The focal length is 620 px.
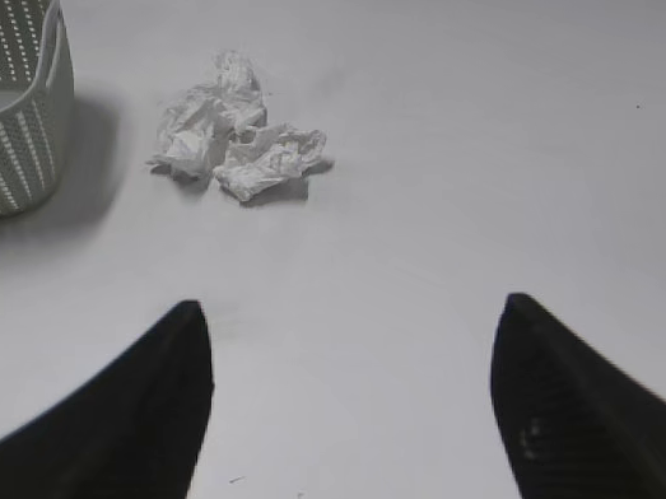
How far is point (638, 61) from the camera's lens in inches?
20.35

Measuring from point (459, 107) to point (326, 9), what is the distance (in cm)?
16.8

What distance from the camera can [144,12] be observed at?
544mm

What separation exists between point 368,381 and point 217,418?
79mm

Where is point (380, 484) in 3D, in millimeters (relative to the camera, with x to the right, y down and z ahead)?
(23, 112, 304)

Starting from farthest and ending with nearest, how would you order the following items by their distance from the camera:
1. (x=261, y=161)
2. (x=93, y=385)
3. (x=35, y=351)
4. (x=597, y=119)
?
(x=597, y=119)
(x=261, y=161)
(x=35, y=351)
(x=93, y=385)

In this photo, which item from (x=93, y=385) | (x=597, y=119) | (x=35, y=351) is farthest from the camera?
(x=597, y=119)

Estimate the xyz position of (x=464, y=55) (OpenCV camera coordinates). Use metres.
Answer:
(0.111, -0.164, 0.517)

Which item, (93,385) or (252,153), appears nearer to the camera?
(93,385)

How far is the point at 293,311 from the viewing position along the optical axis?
36.2 cm

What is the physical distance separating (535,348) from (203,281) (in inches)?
11.63

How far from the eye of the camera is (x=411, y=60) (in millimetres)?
512

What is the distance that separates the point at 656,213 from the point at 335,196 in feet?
0.71

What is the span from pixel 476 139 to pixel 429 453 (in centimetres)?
23.7

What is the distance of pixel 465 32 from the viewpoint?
0.54 meters

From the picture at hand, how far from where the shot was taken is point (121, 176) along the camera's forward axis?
1.393 ft

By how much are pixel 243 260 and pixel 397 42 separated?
0.26m

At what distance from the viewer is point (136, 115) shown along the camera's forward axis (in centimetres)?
46.3

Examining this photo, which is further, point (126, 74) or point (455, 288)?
point (126, 74)

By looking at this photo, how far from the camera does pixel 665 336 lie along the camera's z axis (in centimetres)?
35.5

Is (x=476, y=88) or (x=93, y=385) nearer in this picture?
(x=93, y=385)

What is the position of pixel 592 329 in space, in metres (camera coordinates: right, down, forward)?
(0.150, 0.046, 0.357)

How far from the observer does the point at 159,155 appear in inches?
15.73
